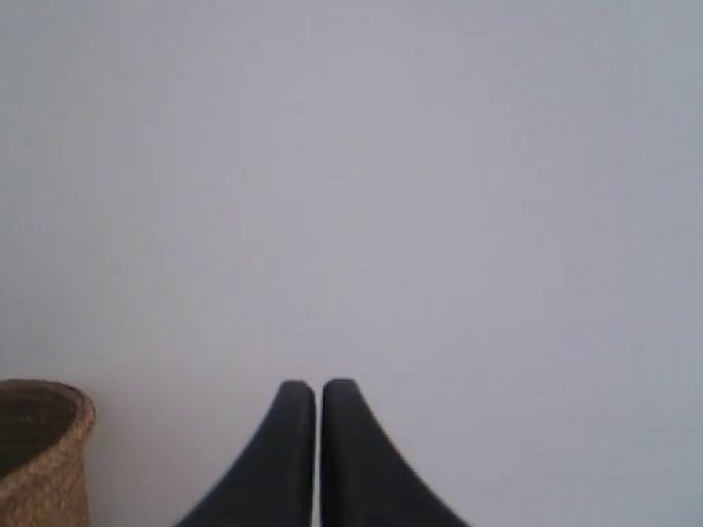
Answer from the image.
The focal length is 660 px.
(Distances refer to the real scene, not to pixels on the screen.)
[INFO] distance from the point at (83, 99) to the point at (135, 111): 1.8 in
[INFO] the point at (614, 177) distance from lens: 23.3 in
[INFO] measured depth of the point at (83, 99): 22.0 in
[INFO] closest to lens, the point at (210, 472) or the point at (135, 111): the point at (135, 111)
[INFO] estimated depth of the point at (200, 362): 24.4 in
[INFO] depth at the point at (453, 364): 24.8 in
